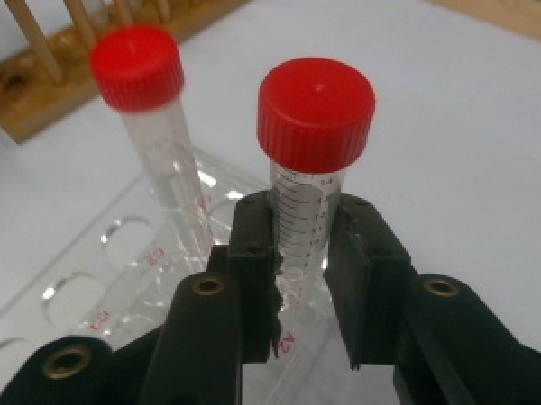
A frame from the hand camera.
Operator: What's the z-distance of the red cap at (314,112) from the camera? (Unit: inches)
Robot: 2.2 in or so.
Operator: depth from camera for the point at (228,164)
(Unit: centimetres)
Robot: 23.3 cm.
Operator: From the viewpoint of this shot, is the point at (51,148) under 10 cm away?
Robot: No
